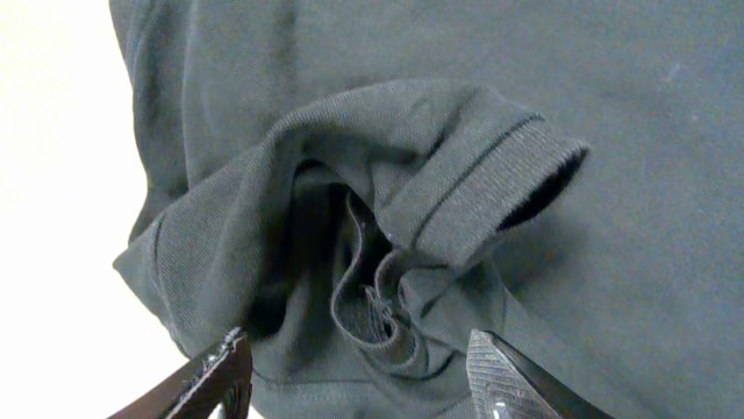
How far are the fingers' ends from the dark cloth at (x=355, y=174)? Roughly 5.1 cm.
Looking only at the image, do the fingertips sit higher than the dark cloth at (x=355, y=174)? No.
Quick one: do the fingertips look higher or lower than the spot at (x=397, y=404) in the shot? Higher.
